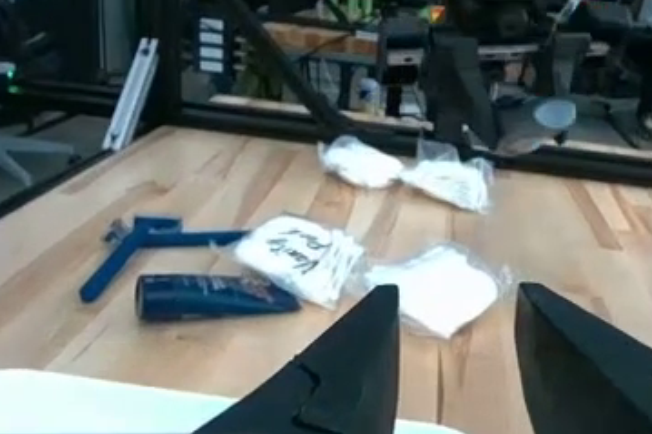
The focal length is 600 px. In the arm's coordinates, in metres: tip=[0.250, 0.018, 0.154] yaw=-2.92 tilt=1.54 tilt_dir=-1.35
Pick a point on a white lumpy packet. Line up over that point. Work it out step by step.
White lumpy packet: at (304, 255)
Where the gripper would land: below the picture
Offset right in the picture ≈ -0.080 m
Offset up in the picture ≈ 0.297 m
Picture right, in the arm's axes = (cos(yaw), sin(yaw)) = (cos(-2.92), sin(-2.92)) = (-0.976, -0.220)
Picture up, in the arm's axes = (-sin(yaw), cos(yaw)) = (0.220, -0.976)
Move = offset right × picture right + offset up × picture up = -0.080 × (-0.976, -0.220) + 0.297 × (0.220, -0.976) = (0.143, -0.272) m
Goal = tip + move = (0.250, 0.018) + (0.143, -0.272) = (0.393, -0.254) m
Distance to move = √(0.143² + (-0.272)²) = 0.307 m
Lined up already (within 0.02 m)? 0.307 ≥ 0.02, so no
